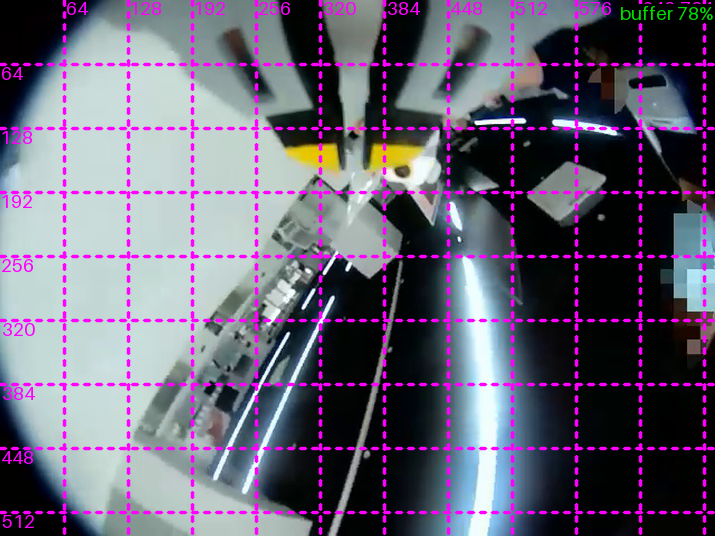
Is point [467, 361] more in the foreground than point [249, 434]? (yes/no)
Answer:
yes
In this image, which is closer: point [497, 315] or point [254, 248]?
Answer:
point [254, 248]
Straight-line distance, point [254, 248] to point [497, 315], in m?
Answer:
2.37
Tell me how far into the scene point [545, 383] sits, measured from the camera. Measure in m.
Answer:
1.27
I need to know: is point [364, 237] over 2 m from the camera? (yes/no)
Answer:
yes
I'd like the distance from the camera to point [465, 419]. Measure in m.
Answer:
1.59
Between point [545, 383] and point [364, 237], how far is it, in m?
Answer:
4.21
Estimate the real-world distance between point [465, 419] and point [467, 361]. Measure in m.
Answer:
0.65
